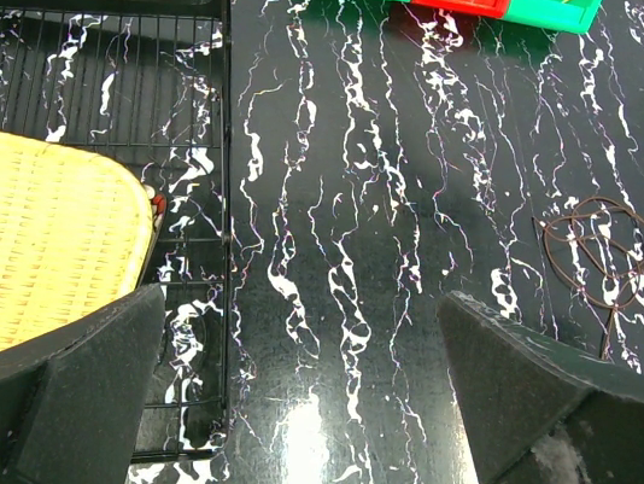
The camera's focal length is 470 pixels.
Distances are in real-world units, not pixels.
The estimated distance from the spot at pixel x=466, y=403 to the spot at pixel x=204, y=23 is 0.482 m.
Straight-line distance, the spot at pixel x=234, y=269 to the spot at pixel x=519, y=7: 0.465 m.
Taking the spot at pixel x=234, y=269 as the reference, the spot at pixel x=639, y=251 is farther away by 0.121 m.
